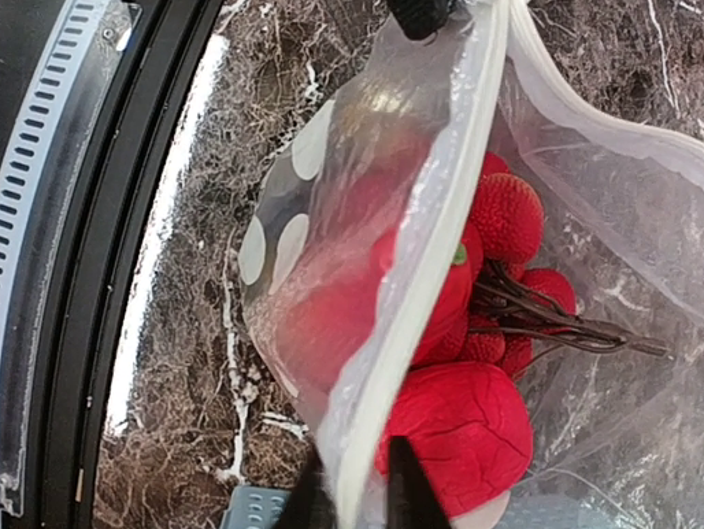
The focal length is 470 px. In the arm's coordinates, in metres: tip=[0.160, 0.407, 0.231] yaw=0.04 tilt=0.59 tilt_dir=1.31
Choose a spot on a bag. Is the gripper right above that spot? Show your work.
Bag: at (677, 446)
Spot straight below the gripper: (300, 334)
Gap right in the picture ≈ 0.358 m
Gap up in the picture ≈ -0.144 m
Picture right, in the arm's axes = (cos(yaw), sin(yaw)) = (cos(0.04), sin(0.04)) = (0.999, 0.040)
Picture up, in the arm's axes = (-sin(yaw), cos(yaw)) = (-0.040, 0.999)
Move = gap right * picture right + gap up * picture up = 0.358 * (0.999, 0.040) + (-0.144) * (-0.040, 0.999) = (0.363, -0.130) m
New position = tip + move = (0.160, 0.407) + (0.363, -0.130) = (0.523, 0.277) m
Distance to move = sqrt(0.363^2 + (-0.130)^2) = 0.386 m
Lined up (within 0.02 m)? 0.386 >= 0.02, so no
